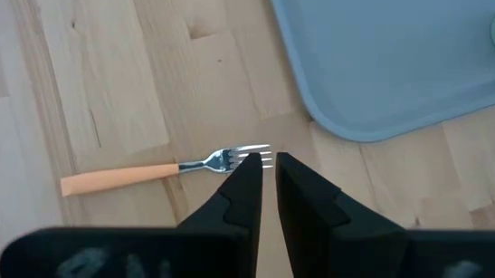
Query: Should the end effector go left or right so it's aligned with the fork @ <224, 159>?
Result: left
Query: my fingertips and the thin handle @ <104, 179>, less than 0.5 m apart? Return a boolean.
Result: true
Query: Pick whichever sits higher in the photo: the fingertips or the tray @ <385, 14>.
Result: the tray @ <385, 14>
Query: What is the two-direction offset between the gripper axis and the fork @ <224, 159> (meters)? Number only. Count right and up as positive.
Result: [-0.031, -0.089]
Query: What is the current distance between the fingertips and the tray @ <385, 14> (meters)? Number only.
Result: 0.287
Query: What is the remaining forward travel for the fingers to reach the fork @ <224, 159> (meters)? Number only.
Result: 0.165
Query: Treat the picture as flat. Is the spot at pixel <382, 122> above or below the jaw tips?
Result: above
